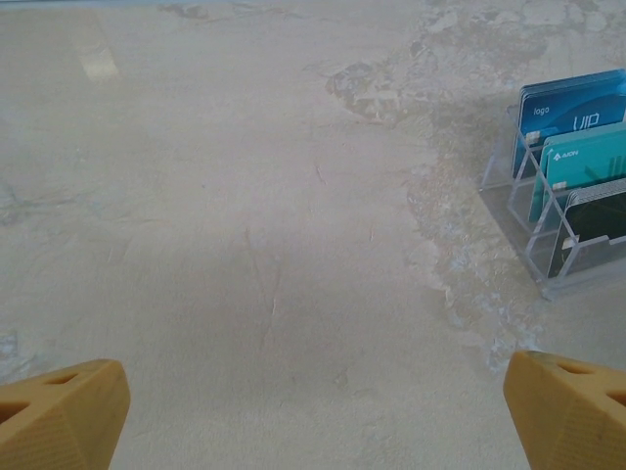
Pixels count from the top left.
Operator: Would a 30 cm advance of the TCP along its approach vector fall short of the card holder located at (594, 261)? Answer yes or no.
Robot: No
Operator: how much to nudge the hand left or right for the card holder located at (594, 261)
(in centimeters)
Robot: I'd say 18 cm to the right.
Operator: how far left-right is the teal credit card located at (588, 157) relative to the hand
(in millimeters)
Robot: About 180 mm to the right, I think.
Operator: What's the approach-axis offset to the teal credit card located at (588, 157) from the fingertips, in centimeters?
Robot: Estimated 18 cm.
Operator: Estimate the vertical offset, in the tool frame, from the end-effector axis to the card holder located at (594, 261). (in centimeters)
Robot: Move the gripper 5 cm down.
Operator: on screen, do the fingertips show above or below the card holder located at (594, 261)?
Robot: The fingertips appear below the card holder located at (594, 261) in the frame.
